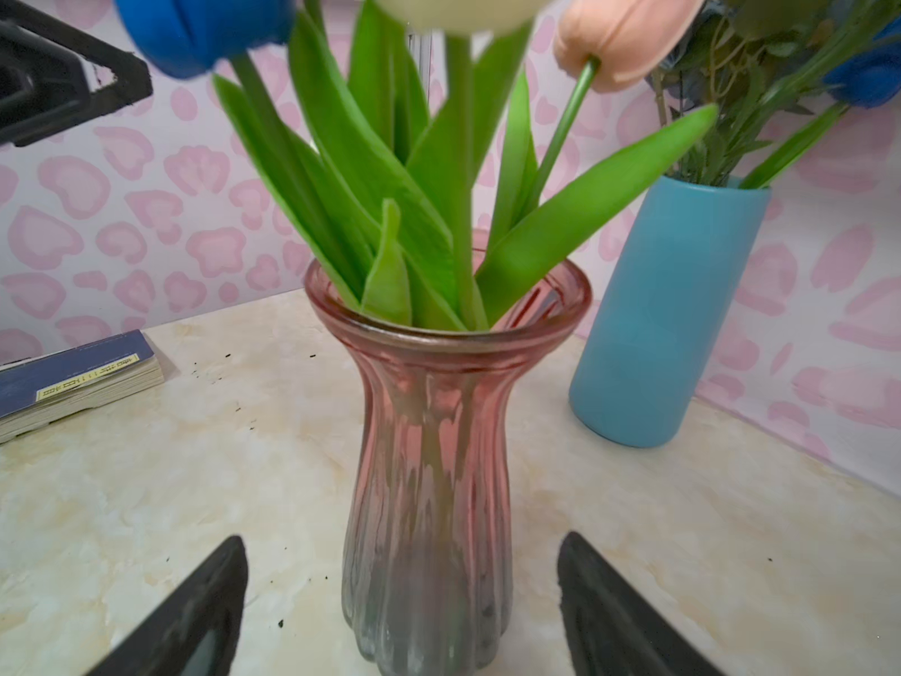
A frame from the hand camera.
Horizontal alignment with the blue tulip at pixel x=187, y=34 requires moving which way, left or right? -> left
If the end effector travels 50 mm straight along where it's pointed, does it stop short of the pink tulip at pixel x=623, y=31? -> yes
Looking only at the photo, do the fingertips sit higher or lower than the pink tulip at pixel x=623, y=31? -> lower
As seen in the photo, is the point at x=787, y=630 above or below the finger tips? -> below
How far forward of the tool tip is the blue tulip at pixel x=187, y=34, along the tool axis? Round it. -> 2 cm
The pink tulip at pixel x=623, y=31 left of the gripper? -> no
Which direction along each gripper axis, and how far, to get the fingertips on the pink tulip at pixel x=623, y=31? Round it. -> 7 cm right, 12 cm up, 9 cm forward
